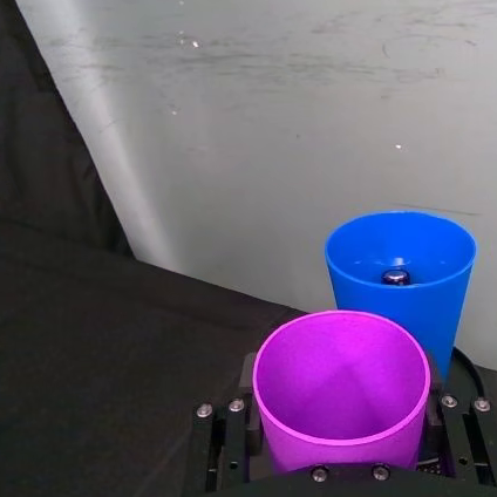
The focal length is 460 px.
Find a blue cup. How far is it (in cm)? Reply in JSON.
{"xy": [421, 244], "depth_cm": 23.8}
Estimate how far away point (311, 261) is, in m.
0.82
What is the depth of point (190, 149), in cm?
81.8
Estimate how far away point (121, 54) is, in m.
0.78
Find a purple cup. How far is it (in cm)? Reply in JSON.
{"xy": [341, 376], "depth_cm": 14.7}
